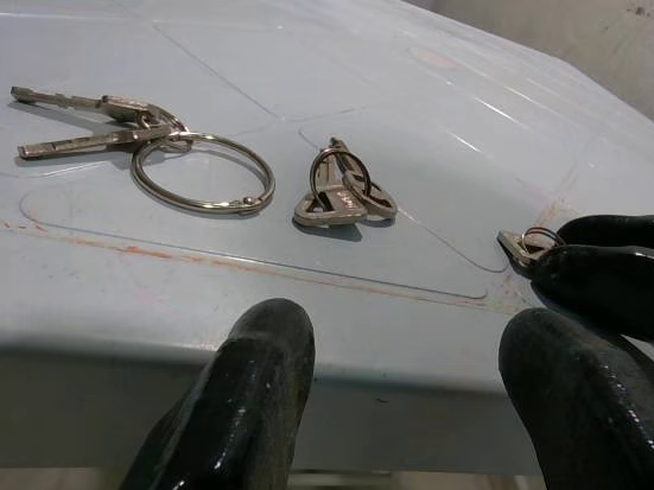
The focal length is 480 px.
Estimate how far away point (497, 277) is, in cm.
16.7
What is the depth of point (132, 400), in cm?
10.1
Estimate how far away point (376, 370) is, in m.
0.114
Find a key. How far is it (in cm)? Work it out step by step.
Location: (118, 137)
Opposite edges: (19, 153), (172, 129)
Size in the image = √((172 - 19)² + (153 - 129)²) = 155 px
Real size ≈ 4.4 cm
Depth = focal length × real size / size in the image = 480 × 4.4 / 155 = 13.6 cm
